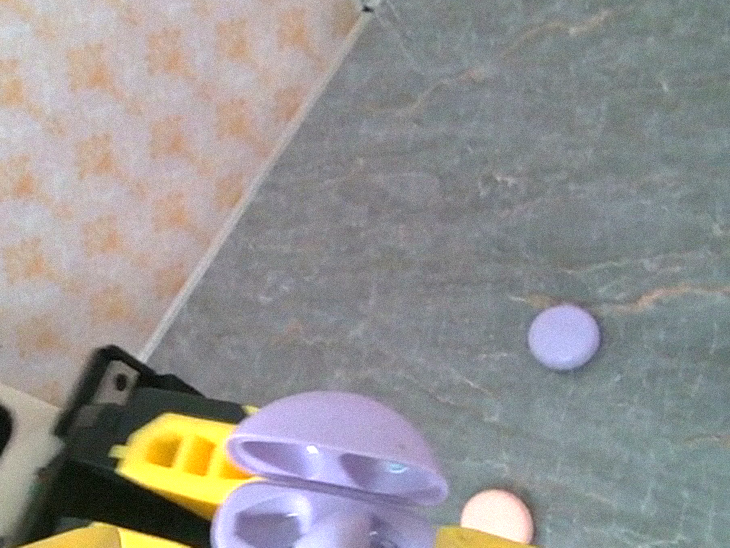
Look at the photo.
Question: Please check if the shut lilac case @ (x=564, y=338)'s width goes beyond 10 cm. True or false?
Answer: False

